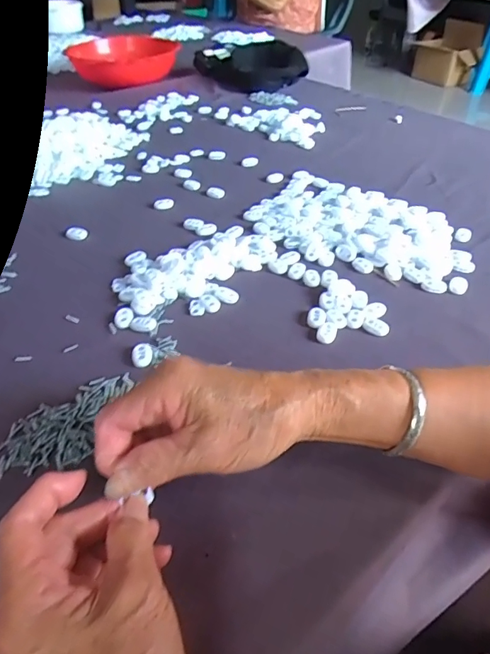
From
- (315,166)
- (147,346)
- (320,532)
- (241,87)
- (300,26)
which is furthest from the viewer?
(300,26)

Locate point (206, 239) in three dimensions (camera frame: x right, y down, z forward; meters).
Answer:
(-0.042, -0.096, 0.496)

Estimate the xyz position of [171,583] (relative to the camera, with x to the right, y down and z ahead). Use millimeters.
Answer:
(-39, 137, 239)

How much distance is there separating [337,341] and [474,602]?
0.216 metres

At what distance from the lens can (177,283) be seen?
431mm

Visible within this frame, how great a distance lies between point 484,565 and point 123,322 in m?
0.336

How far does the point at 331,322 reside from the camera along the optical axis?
39.6cm

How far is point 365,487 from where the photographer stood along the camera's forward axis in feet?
0.942

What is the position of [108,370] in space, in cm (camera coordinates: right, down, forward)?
(-10.9, 3.5, 35.8)

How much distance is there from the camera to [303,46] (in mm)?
1424

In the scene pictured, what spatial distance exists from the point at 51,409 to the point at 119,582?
0.169 m

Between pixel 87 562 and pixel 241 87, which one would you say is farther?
pixel 241 87

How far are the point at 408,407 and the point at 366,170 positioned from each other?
23.28 inches

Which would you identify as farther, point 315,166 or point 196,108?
point 196,108

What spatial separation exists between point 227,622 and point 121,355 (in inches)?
8.28

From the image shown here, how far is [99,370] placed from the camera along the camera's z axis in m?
0.359

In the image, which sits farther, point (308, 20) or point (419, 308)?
point (308, 20)

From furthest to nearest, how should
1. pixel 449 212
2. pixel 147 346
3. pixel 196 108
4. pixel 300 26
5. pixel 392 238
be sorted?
pixel 300 26 → pixel 196 108 → pixel 449 212 → pixel 392 238 → pixel 147 346

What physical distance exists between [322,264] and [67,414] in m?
0.286

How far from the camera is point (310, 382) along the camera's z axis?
25.6 centimetres

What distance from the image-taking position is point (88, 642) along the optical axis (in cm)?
17.5

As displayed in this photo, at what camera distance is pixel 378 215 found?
52.9 cm

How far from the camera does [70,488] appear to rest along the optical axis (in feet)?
0.756
